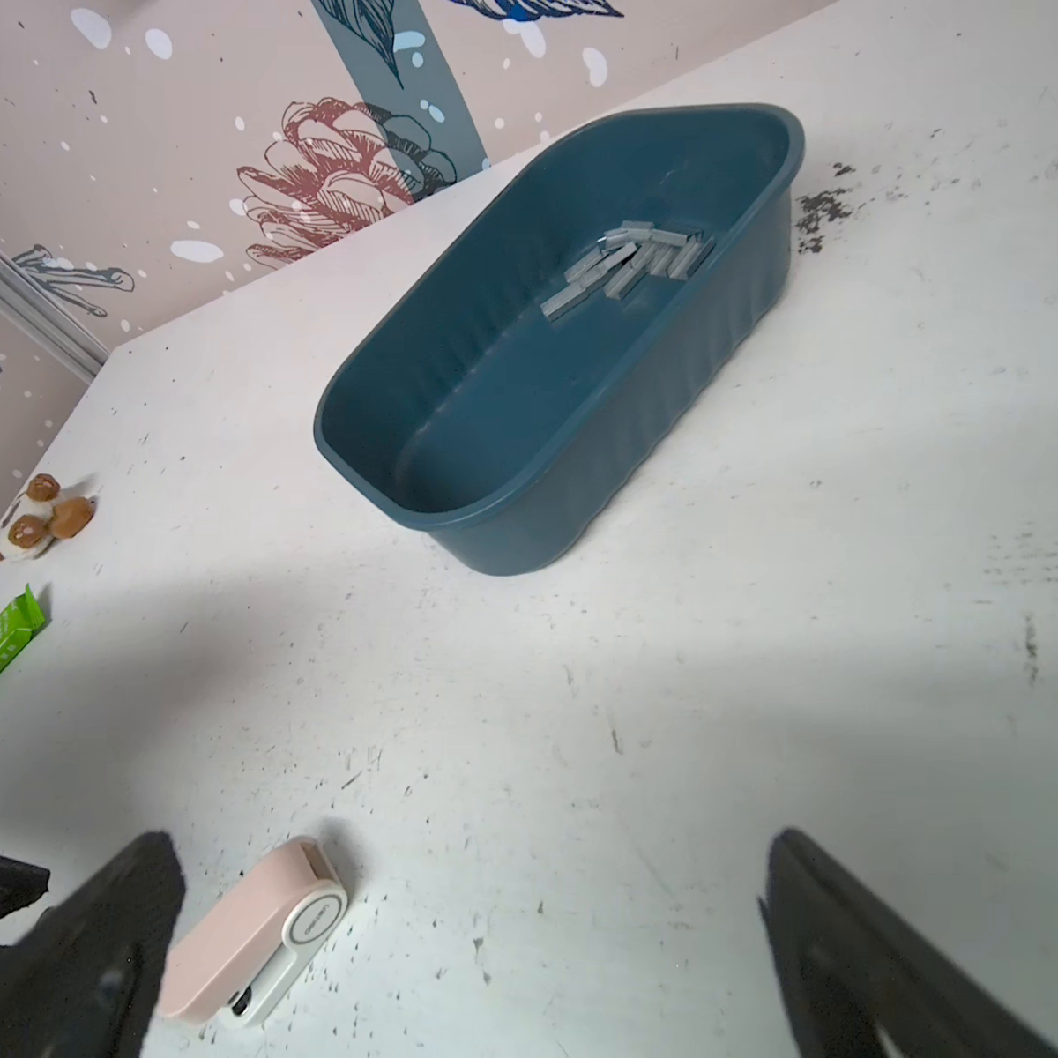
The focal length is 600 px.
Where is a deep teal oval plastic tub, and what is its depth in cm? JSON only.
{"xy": [494, 416], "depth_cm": 34.6}
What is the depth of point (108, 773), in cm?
34.8
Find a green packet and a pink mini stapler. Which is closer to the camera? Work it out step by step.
Green packet: at (18, 622), depth ≈ 47.8 cm
Pink mini stapler: at (235, 964), depth ≈ 20.9 cm
Compare the depths: 20.9 < 47.8
Closer to the camera: pink mini stapler
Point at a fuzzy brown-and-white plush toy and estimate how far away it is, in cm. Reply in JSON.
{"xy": [41, 519], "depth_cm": 54.6}
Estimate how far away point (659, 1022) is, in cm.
17.2
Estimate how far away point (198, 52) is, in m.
0.539
